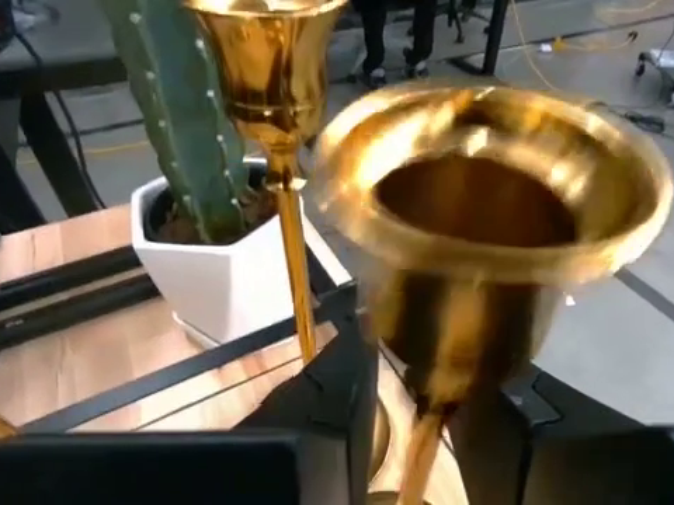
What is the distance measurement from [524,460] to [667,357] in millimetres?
1805

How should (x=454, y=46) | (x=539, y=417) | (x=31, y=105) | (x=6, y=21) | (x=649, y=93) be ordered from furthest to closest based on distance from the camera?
(x=454, y=46) → (x=649, y=93) → (x=31, y=105) → (x=6, y=21) → (x=539, y=417)

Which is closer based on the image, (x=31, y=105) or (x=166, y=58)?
(x=166, y=58)

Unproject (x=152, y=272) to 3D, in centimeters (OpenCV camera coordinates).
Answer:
(-14.3, 1.6, 36.5)

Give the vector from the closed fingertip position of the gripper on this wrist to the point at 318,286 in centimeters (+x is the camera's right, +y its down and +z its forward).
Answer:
(-3.7, 1.7, 36.9)

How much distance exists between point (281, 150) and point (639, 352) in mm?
1756

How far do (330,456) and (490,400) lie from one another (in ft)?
0.116

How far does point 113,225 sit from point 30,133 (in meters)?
0.675

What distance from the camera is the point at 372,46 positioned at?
284.7 cm

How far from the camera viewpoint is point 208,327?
41.8 cm

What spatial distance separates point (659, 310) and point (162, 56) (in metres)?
1.898

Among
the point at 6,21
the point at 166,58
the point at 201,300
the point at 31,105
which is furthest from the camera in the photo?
the point at 31,105

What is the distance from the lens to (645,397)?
1.342 m

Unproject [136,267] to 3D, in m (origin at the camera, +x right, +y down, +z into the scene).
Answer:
(-0.218, 0.016, 0.515)

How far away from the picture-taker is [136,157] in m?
2.481

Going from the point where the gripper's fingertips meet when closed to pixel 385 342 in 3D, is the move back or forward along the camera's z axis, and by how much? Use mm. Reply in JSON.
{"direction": "back", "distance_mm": 28}

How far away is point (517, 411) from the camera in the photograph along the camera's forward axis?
60mm

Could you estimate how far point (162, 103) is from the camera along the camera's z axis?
0.976 ft

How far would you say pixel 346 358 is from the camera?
0.261 ft

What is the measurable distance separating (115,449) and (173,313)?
45.1cm

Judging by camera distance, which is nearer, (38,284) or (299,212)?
(299,212)

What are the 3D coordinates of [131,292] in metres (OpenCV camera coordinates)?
(-0.210, 0.041, 0.481)

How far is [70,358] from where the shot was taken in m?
0.440

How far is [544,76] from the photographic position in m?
3.270

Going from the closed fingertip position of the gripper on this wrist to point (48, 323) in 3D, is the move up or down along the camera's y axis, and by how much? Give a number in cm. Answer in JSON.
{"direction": "down", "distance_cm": 4.9}

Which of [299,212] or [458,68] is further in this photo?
[458,68]

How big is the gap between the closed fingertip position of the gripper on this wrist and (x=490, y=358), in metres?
0.038
